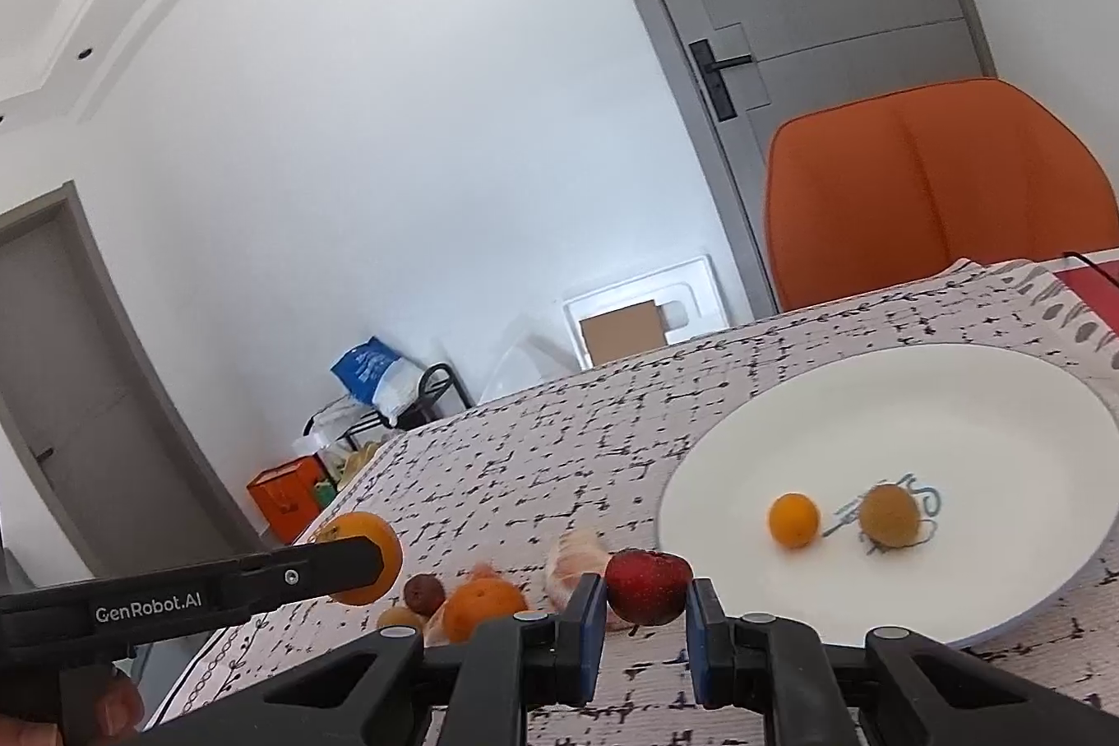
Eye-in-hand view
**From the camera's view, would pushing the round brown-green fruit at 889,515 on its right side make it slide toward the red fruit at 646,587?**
Yes.

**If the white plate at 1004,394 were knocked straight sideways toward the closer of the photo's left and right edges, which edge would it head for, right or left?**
Right.

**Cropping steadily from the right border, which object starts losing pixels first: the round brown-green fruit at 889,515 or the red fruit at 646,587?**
The round brown-green fruit.

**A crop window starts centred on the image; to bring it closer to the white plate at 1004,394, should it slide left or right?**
Right.

